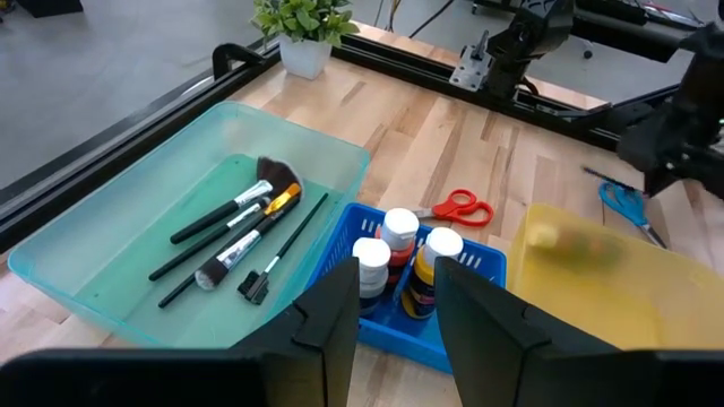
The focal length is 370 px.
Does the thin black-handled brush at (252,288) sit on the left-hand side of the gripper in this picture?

Yes.

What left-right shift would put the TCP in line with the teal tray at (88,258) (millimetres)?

249mm left.

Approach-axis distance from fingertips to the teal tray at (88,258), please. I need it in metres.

0.182m.

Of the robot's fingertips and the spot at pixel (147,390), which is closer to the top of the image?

The robot's fingertips.

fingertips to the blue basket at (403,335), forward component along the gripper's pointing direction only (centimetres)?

12.2cm.

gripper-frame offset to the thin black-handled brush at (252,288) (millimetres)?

111mm left / 124mm down / 185mm forward.

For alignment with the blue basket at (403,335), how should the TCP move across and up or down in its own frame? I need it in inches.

0.7in right / 4.8in down.

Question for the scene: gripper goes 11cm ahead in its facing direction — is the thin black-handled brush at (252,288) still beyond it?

Yes.

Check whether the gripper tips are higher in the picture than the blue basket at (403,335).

Yes.

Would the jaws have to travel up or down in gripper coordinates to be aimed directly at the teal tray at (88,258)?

Down.

